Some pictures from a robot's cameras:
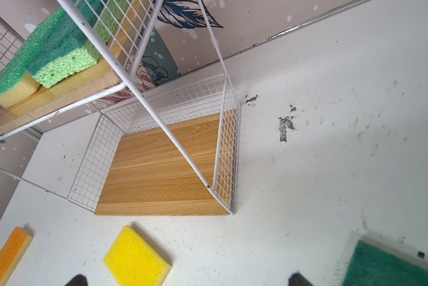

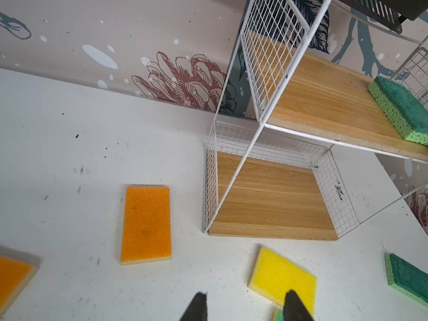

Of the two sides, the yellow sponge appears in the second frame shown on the right.
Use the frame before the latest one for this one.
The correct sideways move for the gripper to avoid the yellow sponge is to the right.
